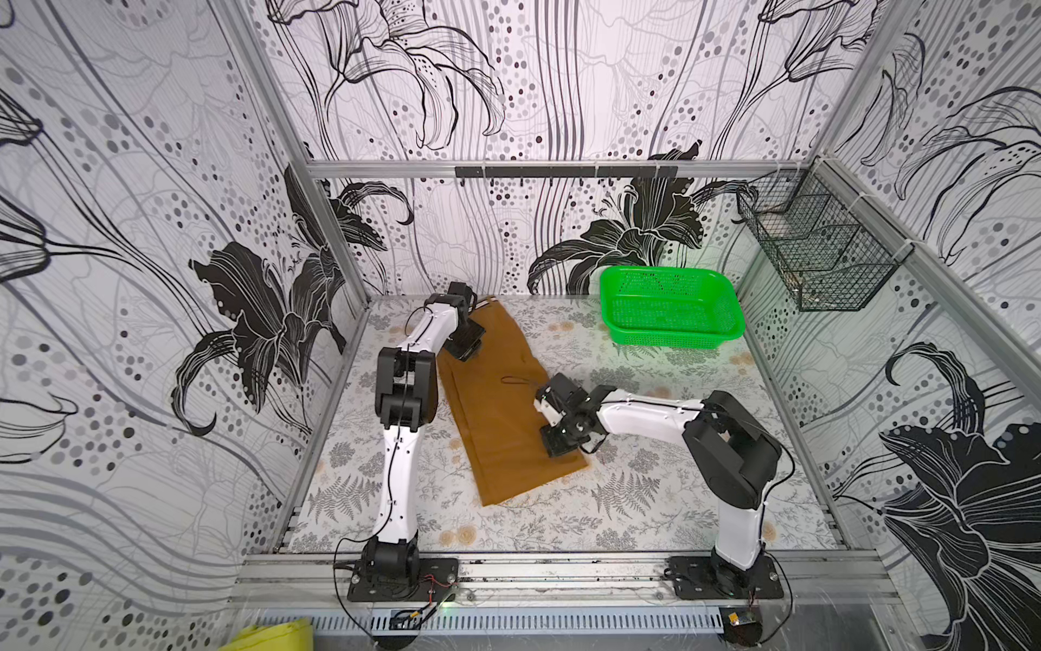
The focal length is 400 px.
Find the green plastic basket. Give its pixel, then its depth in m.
(644, 307), 1.211 m
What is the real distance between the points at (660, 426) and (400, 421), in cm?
42.4
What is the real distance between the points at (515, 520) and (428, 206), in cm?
78.7
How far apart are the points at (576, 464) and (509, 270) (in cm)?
59.9
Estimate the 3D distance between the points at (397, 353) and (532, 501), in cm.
43.8
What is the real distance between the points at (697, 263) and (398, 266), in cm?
90.0
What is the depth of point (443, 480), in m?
0.884
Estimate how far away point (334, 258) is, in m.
1.108
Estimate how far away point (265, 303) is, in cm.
81.9
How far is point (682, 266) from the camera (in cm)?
119.5
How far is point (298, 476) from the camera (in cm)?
94.4
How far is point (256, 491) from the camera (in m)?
0.817
